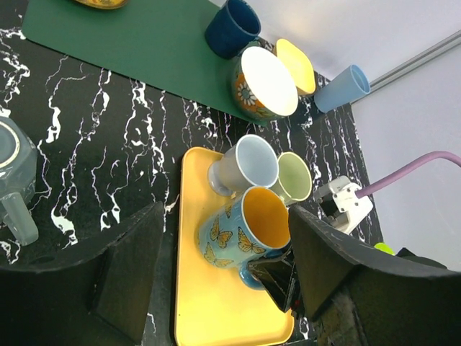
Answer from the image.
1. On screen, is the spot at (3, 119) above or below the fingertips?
Above.
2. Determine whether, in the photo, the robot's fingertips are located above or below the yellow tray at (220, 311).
Above.
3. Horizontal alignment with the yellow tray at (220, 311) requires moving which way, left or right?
Left.
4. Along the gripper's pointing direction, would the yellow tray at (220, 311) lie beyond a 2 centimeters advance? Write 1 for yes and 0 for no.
1
